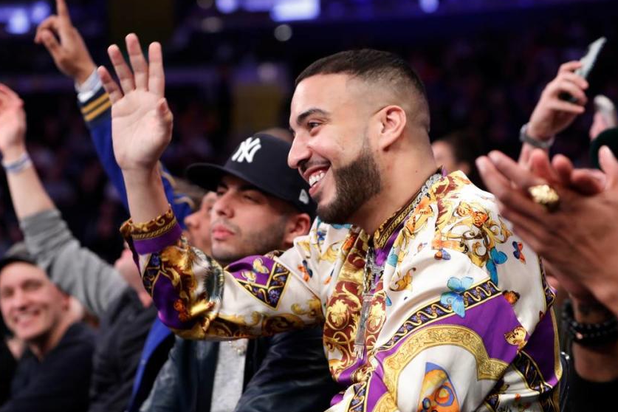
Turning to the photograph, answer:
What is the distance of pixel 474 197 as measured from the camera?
3.96m

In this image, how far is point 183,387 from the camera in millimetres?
5504

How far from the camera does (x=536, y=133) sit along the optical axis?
636 centimetres

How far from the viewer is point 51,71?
84.0 feet

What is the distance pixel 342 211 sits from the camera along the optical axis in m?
4.25

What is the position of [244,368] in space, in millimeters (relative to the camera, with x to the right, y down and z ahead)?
(-185, 468, 5378)

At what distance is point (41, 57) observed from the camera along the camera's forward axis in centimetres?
2565

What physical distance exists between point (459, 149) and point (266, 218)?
2893 mm

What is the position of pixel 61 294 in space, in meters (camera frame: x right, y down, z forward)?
(-1.11, 0.40, 8.43)

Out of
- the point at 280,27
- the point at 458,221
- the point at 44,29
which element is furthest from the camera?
the point at 280,27

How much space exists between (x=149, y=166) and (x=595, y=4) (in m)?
17.9

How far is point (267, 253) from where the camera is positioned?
5.38m

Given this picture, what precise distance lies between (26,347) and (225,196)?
3.23 meters

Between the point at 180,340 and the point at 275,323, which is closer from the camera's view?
the point at 275,323

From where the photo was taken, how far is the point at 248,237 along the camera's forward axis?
5528 millimetres

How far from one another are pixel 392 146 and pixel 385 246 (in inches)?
9.1

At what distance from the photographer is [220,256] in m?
5.51

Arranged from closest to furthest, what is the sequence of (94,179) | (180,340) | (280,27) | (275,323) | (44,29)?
(275,323) < (180,340) < (44,29) < (94,179) < (280,27)

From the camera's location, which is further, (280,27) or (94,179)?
(280,27)

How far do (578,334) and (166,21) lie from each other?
20.8 m

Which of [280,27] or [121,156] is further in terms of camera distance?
[280,27]

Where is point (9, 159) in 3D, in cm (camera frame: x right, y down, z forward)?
(-119, -18, 745)

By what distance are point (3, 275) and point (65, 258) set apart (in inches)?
18.9
